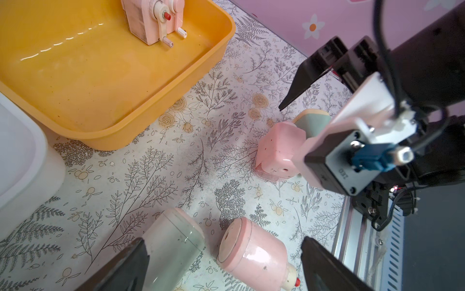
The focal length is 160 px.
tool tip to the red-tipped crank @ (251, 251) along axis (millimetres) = 35
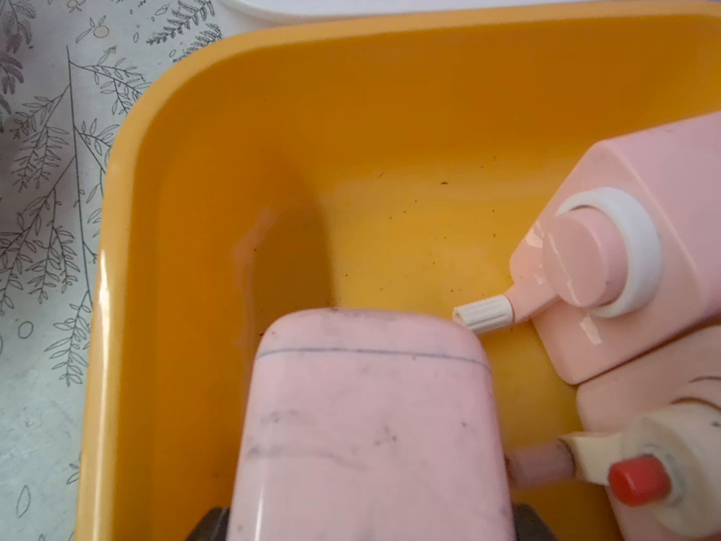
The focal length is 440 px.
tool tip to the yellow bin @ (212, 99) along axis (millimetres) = 89
